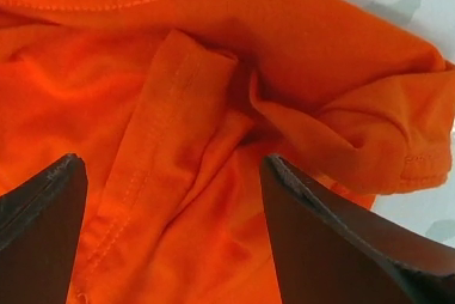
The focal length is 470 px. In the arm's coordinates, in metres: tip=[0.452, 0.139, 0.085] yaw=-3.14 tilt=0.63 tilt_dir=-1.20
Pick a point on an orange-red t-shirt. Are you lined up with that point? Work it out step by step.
Orange-red t-shirt: at (172, 65)
Where the gripper would land, going straight down: (202, 115)
Offset right in the image ~ -0.013 m
Offset up in the image ~ 0.021 m
Image right, in the arm's axes = (cos(yaw), sin(yaw)) = (cos(-3.14), sin(-3.14)) = (-1.000, -0.002)
Image up, in the arm's axes = (-sin(yaw), cos(yaw)) = (0.002, -1.000)
Move = offset right * image right + offset up * image up = -0.013 * (-1.000, -0.002) + 0.021 * (0.002, -1.000) = (0.013, -0.021) m
Target = tip + move = (0.452, 0.139) + (0.013, -0.021) = (0.465, 0.118) m
Distance to move = sqrt(0.013**2 + (-0.021)**2) = 0.025 m
Lined up (within 0.02 m)? 0.025 >= 0.02, so no
